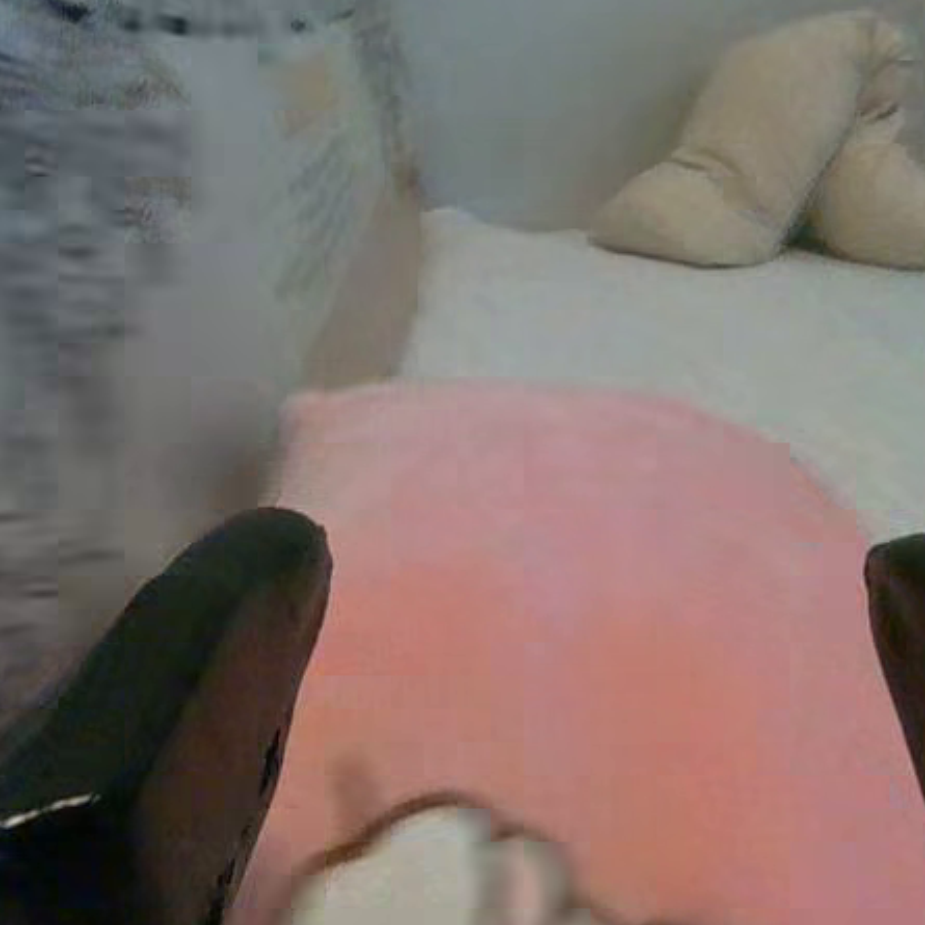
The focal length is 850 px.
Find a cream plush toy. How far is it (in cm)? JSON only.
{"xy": [788, 148], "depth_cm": 98.3}
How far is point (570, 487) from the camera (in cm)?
28.2
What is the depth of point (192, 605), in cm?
7.4
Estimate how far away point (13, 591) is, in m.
0.196
